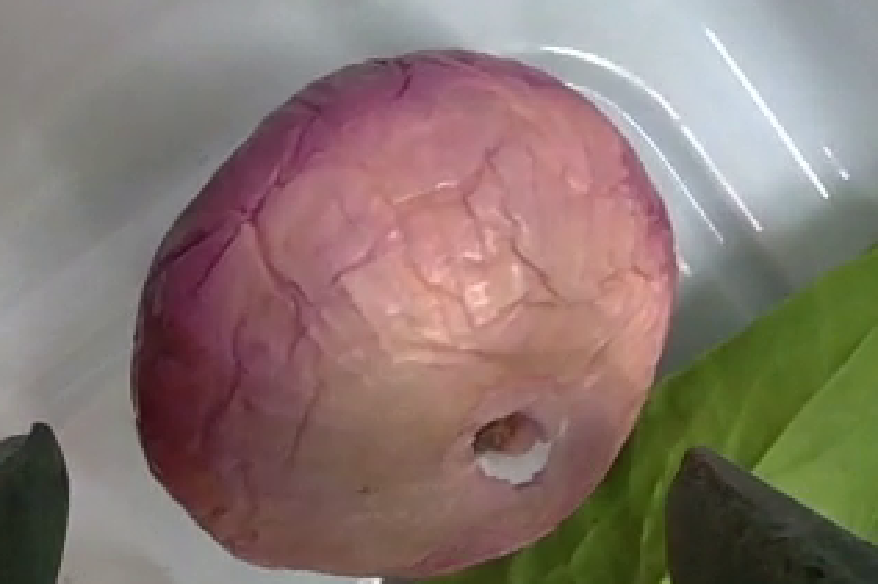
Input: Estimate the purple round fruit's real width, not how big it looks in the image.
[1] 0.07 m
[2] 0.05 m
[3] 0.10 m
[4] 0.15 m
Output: [1] 0.07 m
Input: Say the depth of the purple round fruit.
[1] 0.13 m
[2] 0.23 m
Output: [1] 0.13 m
